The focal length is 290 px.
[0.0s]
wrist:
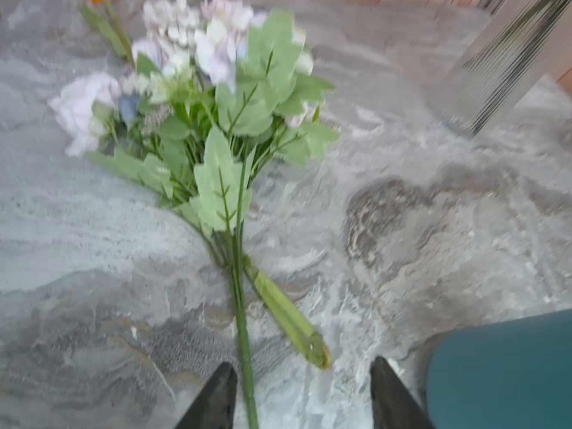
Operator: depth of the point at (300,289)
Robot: I'd say 220 mm.
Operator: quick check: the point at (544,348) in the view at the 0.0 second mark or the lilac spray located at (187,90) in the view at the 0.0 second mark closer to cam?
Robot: The point at (544,348) in the view at the 0.0 second mark is closer to the camera.
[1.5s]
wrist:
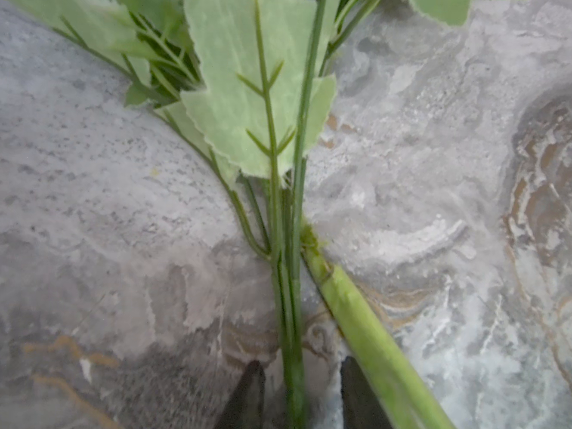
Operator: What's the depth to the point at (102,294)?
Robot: About 99 mm from the camera.
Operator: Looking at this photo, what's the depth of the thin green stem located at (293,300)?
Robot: Maybe 100 mm.
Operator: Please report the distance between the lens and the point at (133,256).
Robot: I'd estimate 101 mm.
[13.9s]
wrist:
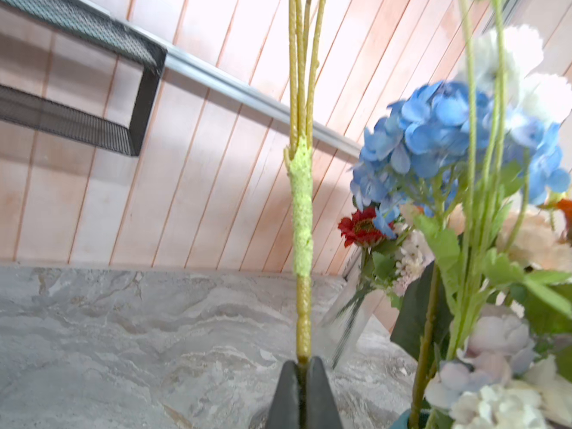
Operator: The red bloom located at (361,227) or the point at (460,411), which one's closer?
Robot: Going with the point at (460,411).
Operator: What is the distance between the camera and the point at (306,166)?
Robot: Somewhere near 94 mm.
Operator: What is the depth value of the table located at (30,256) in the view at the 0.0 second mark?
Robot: Roughly 197 mm.
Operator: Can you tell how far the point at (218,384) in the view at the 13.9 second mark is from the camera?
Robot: 455 mm.
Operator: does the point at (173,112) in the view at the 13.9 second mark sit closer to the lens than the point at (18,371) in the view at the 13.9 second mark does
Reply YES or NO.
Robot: NO.
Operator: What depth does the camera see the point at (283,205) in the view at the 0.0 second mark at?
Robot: Depth: 252 mm.
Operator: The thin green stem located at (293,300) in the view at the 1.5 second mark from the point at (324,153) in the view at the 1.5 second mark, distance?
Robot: Best guess: 53 mm.
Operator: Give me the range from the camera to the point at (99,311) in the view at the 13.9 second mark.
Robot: It's about 472 mm away.
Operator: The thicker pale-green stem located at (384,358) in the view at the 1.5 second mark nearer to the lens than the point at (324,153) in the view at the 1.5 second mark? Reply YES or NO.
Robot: YES.
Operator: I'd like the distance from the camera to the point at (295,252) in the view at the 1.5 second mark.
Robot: Roughly 95 mm.
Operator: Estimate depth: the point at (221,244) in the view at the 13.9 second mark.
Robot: Close to 702 mm.
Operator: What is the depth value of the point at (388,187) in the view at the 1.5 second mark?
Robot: Looks like 113 mm.
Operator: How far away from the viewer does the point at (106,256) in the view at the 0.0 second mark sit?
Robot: Estimated at 206 mm.
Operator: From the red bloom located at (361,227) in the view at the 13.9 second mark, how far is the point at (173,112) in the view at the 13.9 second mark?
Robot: Somewhere around 381 mm.
